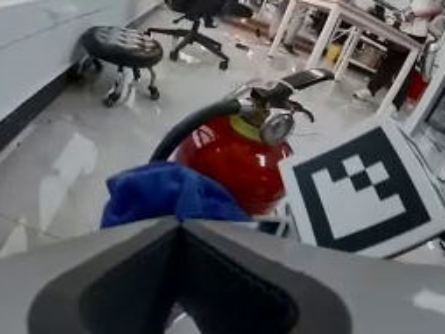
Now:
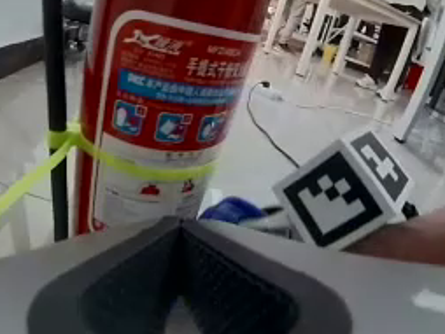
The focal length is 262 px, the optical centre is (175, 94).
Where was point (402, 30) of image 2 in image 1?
[404, 50]
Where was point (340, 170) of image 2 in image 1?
moved
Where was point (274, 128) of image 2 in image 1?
hidden
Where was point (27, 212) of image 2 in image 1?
hidden
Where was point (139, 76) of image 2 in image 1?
hidden
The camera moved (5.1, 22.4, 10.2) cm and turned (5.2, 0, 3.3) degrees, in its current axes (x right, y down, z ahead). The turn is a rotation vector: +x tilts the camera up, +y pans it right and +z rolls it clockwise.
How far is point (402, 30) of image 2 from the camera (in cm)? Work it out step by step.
In image 1: (404, 50)
Lens distortion: too large to triangulate
Depth ≈ 215.1 cm
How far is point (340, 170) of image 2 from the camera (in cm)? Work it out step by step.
In image 1: it moved, so can't triangulate
Depth ≈ 15.5 cm
